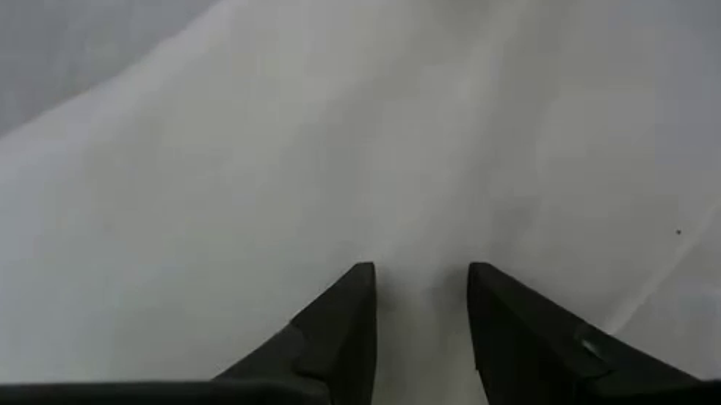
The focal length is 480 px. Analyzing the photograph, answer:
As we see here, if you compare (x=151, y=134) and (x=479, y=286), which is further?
(x=151, y=134)

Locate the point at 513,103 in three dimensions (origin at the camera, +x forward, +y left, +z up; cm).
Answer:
(13.5, -4.4, 2.8)

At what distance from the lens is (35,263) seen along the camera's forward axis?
0.132 meters

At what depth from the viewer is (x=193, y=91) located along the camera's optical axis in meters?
0.143

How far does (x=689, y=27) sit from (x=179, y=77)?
15.3 cm

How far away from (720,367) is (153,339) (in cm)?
14.3

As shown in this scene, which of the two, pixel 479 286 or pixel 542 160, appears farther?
pixel 542 160

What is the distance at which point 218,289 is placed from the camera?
0.126 m

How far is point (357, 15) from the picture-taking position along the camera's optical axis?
0.146 m

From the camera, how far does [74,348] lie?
12.5 centimetres

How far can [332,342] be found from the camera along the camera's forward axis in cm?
6.8

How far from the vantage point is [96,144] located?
0.460ft

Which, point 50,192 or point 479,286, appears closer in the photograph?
point 479,286

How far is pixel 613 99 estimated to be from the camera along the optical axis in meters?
0.133

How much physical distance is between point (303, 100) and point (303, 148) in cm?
1.5

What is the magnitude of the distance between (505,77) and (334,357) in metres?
0.104

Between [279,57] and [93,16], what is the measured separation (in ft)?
0.206

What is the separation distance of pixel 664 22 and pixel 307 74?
0.108m

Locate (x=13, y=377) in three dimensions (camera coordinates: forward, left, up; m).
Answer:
(0.123, 0.089, -0.045)

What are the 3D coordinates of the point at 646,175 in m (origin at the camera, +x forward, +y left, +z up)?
(0.127, -0.078, 0.007)

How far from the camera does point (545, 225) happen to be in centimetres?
12.5
